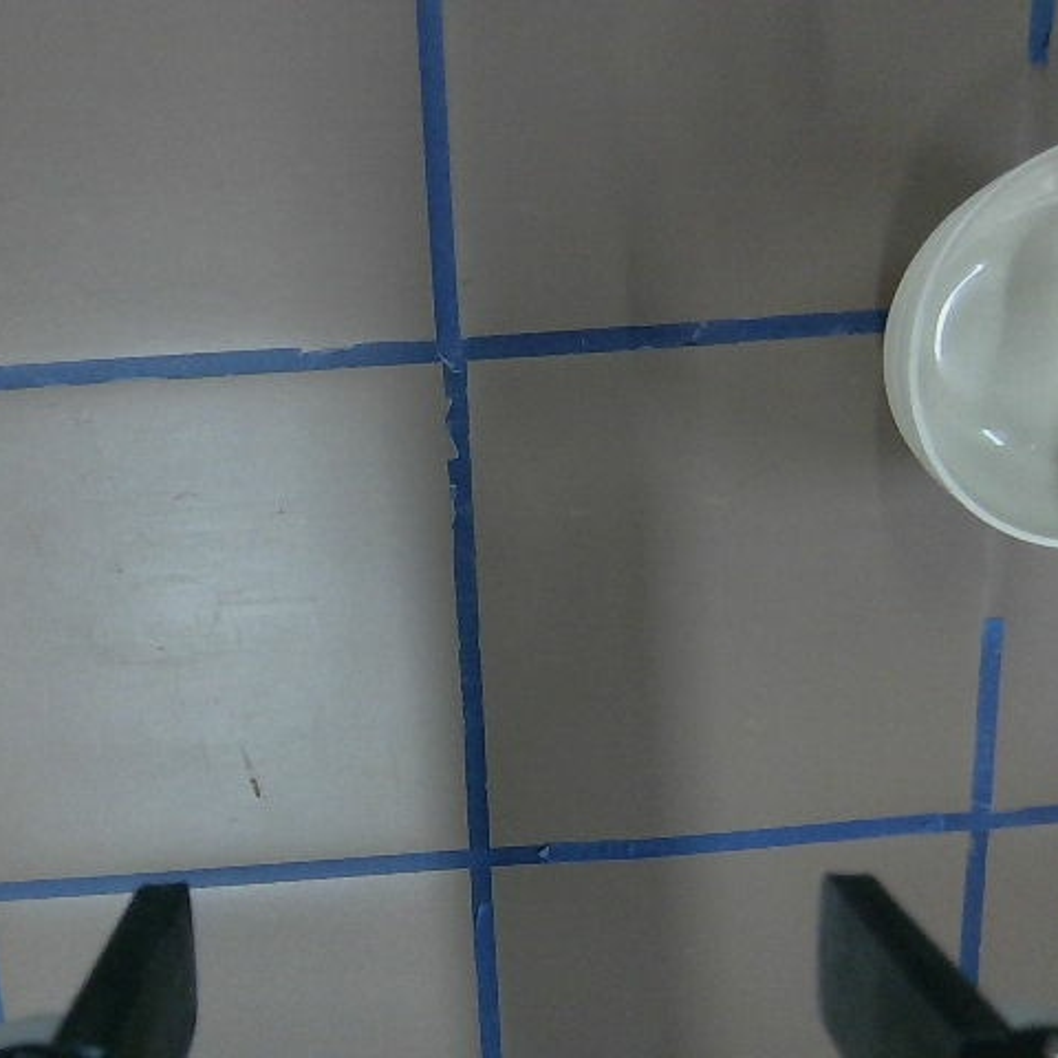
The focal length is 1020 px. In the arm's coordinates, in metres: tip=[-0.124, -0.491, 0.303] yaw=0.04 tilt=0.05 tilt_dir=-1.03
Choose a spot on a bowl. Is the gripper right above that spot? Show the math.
Bowl: at (1003, 320)
Going straight down, the gripper lands at: (435, 557)
Error right in the image ≈ 0.241 m
Error up in the image ≈ 0.096 m
Image right, in the arm's axes = (cos(yaw), sin(yaw)) = (cos(0.04), sin(0.04)) = (0.999, 0.040)
Image up, in the arm's axes = (-sin(yaw), cos(yaw)) = (-0.040, 0.999)
Move = error right × image right + error up × image up = 0.241 × (0.999, 0.040) + 0.096 × (-0.040, 0.999) = (0.237, 0.106) m
Goal = tip + move = (-0.124, -0.491) + (0.237, 0.106) = (0.113, -0.385) m
Length of the move = √(0.237² + 0.106²) = 0.260 m
Lined up (within 0.02 m)? 0.260 ≥ 0.02, so no
